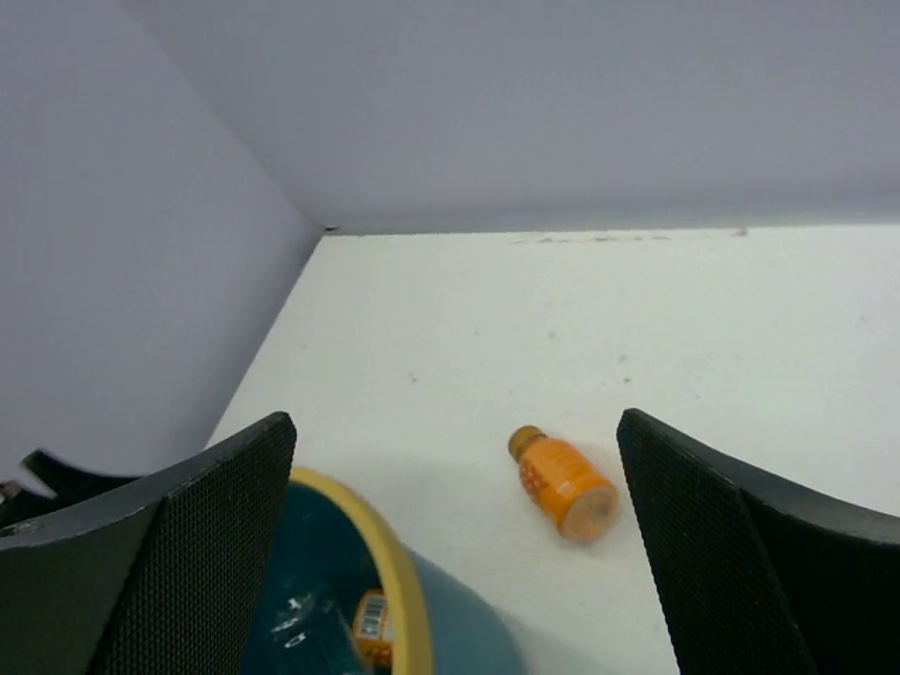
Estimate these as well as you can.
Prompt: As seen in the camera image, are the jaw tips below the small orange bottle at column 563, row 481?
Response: No.

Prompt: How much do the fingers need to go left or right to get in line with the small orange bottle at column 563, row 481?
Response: It comes to 8.8cm right.

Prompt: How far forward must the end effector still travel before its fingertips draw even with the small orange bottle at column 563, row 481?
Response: 13.2cm along the approach axis.

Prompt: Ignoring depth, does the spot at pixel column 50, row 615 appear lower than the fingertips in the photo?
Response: Yes.

